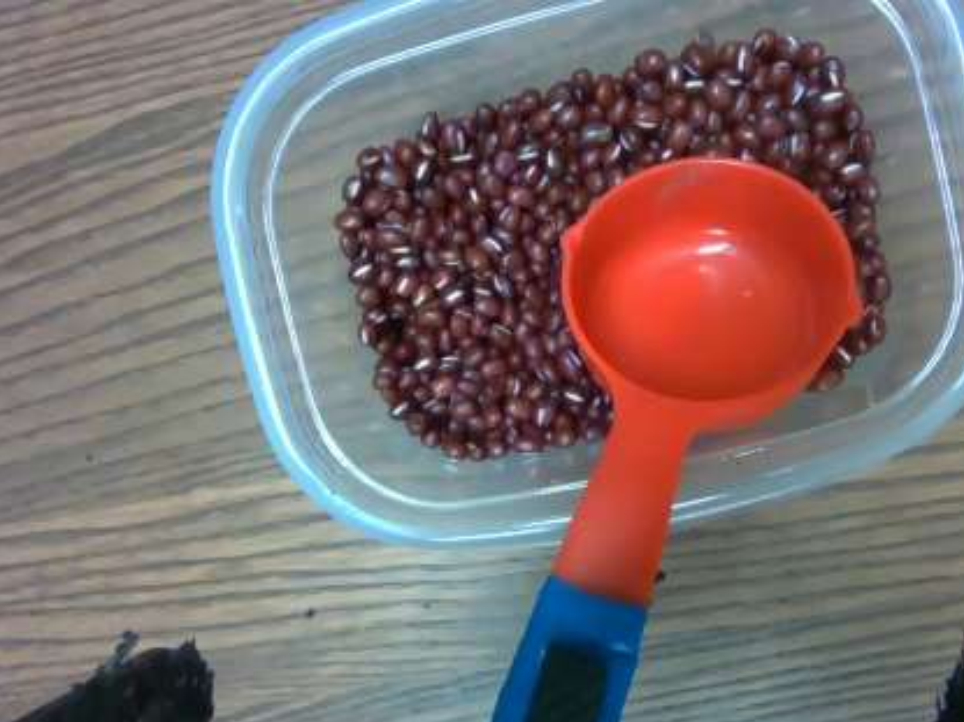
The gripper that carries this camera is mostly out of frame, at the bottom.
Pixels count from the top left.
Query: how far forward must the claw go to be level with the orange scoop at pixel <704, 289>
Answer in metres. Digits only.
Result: 0.110
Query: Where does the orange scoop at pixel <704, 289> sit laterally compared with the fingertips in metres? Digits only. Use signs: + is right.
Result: +0.030
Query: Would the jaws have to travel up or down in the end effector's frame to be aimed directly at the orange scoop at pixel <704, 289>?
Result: up
